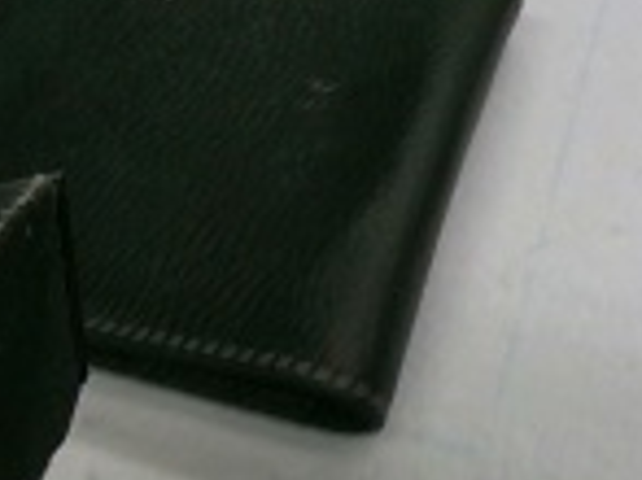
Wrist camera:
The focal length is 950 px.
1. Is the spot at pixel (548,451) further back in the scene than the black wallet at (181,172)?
Nope.
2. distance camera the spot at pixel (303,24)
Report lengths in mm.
187mm.
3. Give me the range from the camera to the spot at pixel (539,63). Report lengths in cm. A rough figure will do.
20cm.
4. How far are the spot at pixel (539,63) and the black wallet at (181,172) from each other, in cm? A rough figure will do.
8cm.
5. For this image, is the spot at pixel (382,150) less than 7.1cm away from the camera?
Nope.
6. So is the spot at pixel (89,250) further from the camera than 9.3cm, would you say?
Yep.
